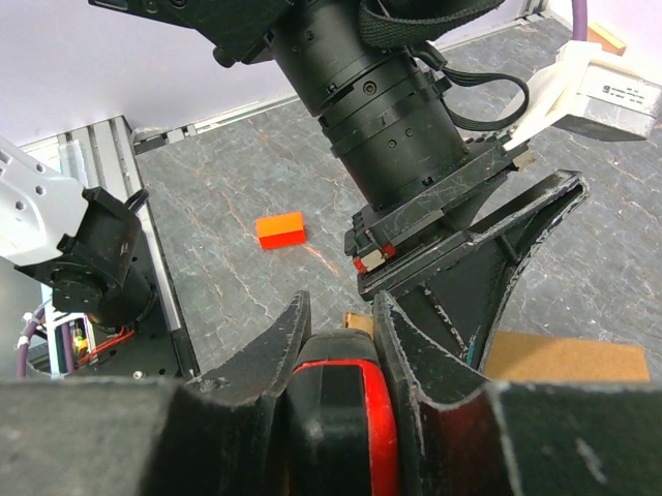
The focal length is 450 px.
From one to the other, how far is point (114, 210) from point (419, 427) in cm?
37.6

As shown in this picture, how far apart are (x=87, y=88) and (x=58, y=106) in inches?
1.83

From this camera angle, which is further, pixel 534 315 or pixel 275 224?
pixel 275 224

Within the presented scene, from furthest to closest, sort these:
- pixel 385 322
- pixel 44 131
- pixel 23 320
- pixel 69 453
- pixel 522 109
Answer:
pixel 44 131, pixel 23 320, pixel 522 109, pixel 385 322, pixel 69 453

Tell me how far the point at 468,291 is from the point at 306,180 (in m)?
0.394

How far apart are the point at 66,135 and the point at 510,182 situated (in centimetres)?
60.1

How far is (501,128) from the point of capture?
8.44 inches

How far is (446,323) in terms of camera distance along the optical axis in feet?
0.646

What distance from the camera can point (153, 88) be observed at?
0.643 metres

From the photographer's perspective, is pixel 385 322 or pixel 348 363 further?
pixel 385 322

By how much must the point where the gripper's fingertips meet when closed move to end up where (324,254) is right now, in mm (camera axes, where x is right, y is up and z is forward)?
(-11, 10, 352)

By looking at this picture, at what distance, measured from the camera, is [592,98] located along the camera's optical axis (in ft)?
0.612

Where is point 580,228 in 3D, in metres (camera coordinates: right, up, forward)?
(0.287, 0.022, 0.498)

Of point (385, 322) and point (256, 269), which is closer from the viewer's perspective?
point (385, 322)

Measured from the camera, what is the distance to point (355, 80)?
7.55 inches

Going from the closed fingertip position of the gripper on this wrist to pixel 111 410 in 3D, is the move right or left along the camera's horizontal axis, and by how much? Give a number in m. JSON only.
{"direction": "left", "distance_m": 0.021}

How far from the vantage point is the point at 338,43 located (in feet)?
0.612

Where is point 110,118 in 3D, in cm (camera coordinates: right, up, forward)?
(-31.5, 18.6, 65.0)

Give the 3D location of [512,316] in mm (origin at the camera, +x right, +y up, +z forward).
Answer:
(185, -70, 446)

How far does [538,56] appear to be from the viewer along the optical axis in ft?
2.208

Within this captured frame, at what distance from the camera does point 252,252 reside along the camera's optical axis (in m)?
0.509

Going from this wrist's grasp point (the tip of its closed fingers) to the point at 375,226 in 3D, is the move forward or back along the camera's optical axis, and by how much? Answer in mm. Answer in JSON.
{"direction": "forward", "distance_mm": 49}

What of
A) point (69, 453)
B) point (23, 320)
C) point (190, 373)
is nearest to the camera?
point (69, 453)

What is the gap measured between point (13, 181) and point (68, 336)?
0.219m

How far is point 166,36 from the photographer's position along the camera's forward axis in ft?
1.955

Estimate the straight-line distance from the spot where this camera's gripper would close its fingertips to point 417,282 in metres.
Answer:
0.043

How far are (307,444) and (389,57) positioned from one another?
0.167 metres
